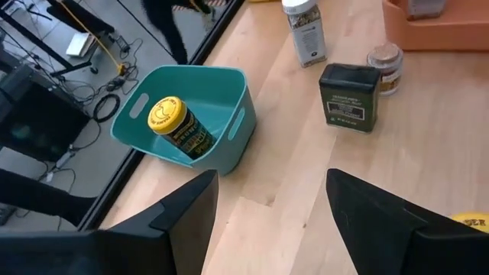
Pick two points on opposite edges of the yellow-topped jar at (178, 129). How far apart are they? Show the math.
Real span ≈ 4.4 cm
Edges: (168, 141), (193, 115)
Apparent span = sqrt((193 - 168)^2 + (141 - 115)^2) = 36 px
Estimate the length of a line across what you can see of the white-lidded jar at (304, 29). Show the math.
Real span ≈ 4.1 cm
Edges: (293, 33), (321, 25)
Apparent span = sqrt((321 - 293)^2 + (33 - 25)^2) = 29 px
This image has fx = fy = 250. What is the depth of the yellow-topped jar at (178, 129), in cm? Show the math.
Distance from the camera = focal length * real span / apparent span = 250 * 4.4 / 36 = 30.6 cm
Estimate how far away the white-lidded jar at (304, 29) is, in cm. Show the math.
Distance from the camera = focal length * real span / apparent span = 250 * 4.1 / 29 = 35.3 cm
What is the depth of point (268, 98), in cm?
39.4
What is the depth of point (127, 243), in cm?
4.2
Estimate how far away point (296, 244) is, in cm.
27.0
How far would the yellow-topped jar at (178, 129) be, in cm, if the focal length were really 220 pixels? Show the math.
Distance from the camera = focal length * real span / apparent span = 220 * 4.4 / 36 = 26.9 cm
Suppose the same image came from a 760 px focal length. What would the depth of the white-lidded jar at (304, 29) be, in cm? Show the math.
Distance from the camera = focal length * real span / apparent span = 760 * 4.1 / 29 = 107.4 cm
